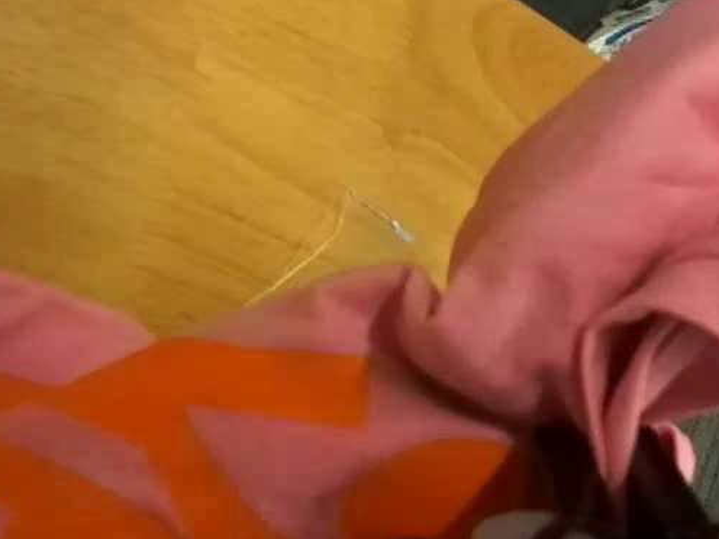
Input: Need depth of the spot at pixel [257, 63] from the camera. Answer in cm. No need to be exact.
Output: ~32 cm
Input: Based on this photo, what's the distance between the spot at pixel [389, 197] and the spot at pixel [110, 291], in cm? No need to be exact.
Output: ~9 cm
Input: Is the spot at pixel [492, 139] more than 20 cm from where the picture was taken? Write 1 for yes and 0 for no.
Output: 1
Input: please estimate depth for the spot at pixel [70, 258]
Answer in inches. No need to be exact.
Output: ~11 in
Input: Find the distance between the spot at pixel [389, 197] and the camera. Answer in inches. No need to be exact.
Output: ~13 in
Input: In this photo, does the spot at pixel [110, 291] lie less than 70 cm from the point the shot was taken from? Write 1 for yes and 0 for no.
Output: 1
